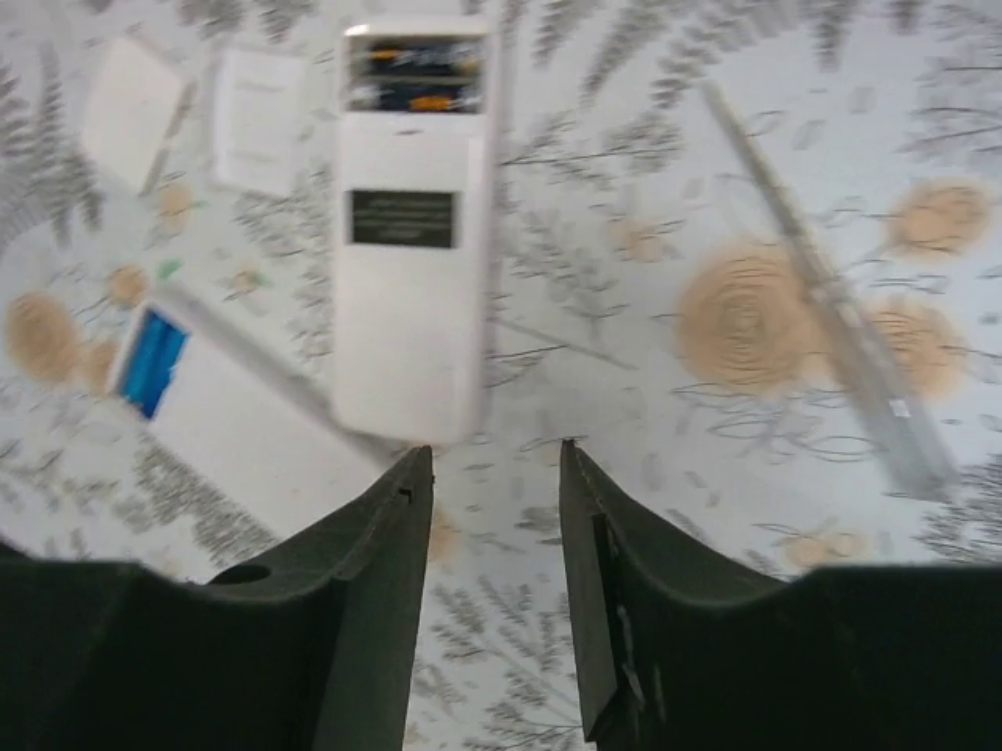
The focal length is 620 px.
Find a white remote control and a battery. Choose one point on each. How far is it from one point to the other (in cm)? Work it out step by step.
White remote control: pixel (418, 86), depth: about 18.4 cm
Battery: pixel (392, 55), depth: about 18.4 cm
Difference across the image: about 1.3 cm
Depth difference = 18.4 - 18.4 = 0.0 cm
Distance = sqrt(difference across the image^2 + depth difference^2) = sqrt(1.3^2 + 0.0^2) = 1.3 cm
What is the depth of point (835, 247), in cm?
17.7
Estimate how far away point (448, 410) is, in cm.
20.2
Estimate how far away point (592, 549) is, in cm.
9.2
